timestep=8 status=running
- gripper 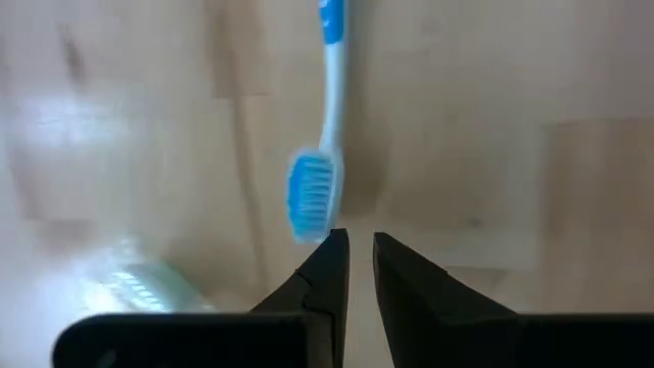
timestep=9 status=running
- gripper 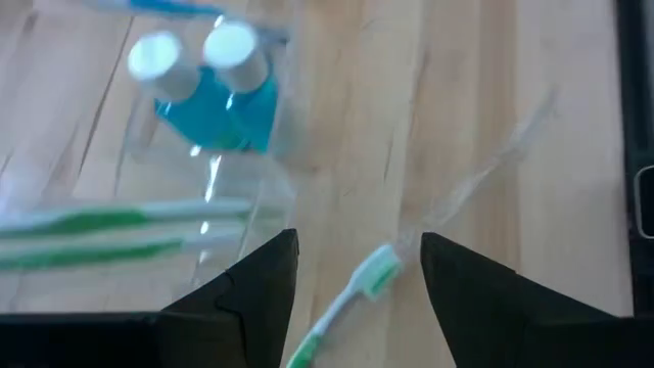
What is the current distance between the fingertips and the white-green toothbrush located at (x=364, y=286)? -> 9.9 centimeters
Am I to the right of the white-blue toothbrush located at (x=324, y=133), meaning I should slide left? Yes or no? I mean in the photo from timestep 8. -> yes
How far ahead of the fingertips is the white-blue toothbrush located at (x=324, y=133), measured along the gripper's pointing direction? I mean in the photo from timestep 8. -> 1.4 centimeters
